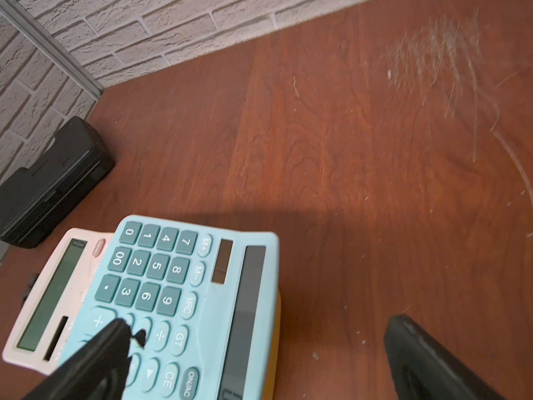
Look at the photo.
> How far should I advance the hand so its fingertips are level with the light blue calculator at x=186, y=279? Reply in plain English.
3.5 inches.
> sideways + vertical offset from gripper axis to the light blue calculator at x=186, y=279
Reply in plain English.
It's 2.3 inches left and 2.6 inches down.
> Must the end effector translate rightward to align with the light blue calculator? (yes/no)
no
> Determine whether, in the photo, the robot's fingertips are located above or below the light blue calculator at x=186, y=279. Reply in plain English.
The robot's fingertips appear below the light blue calculator at x=186, y=279 in the photo.
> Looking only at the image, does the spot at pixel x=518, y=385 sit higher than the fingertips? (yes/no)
No.
